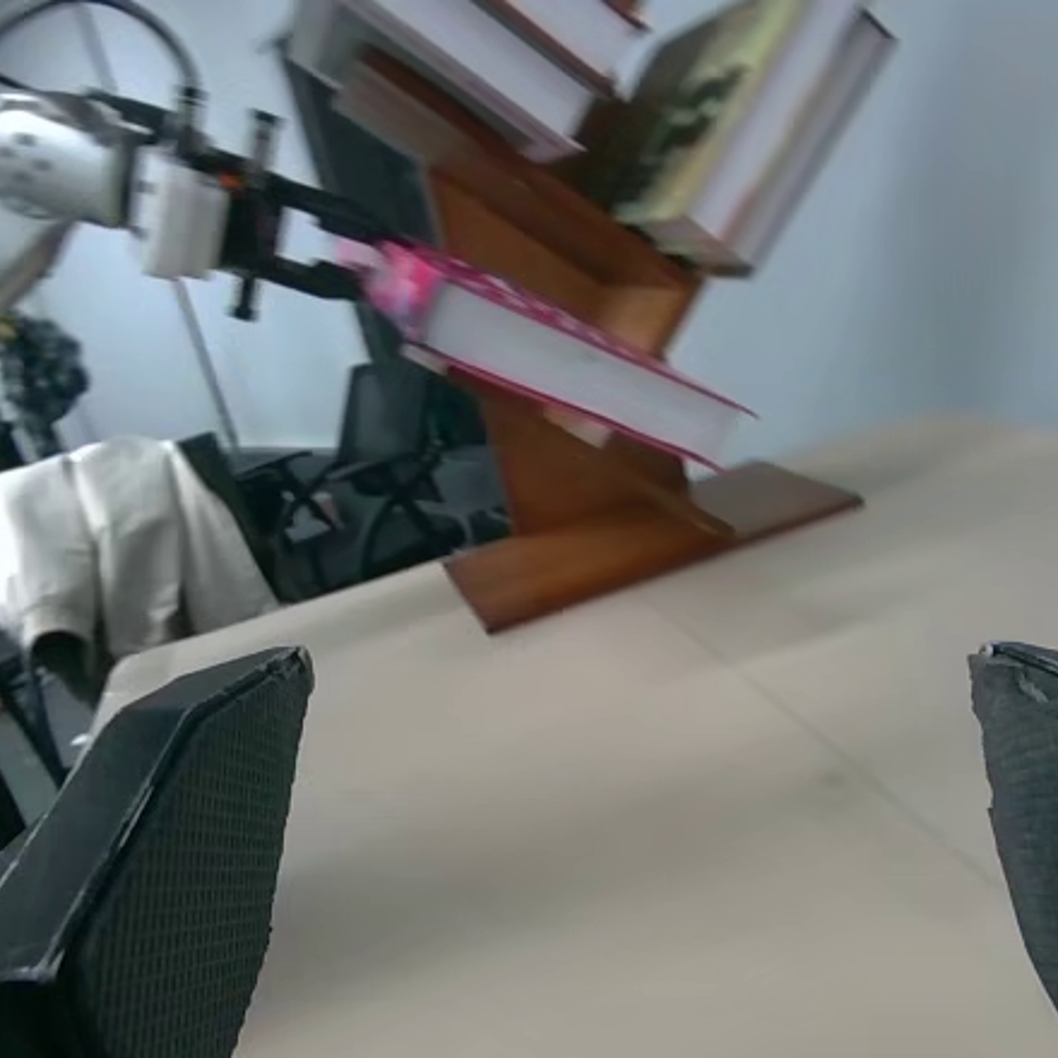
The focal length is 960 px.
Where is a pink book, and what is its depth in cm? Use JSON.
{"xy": [462, 318], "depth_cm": 49.4}
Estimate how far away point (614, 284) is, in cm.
71.4
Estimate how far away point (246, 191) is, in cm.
47.2
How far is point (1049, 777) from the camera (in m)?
0.084
